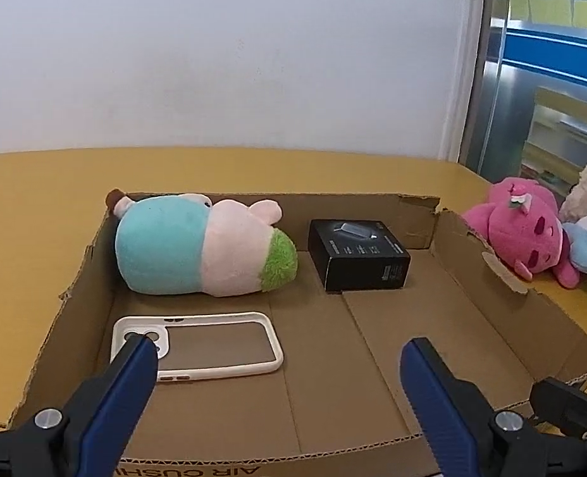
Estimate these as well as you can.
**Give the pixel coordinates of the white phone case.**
(199, 345)

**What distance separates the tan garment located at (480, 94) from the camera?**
This image doesn't seem to have a tan garment in it.

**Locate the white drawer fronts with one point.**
No white drawer fronts in view, so I can't say.

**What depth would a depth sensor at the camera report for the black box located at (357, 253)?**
42.4 cm

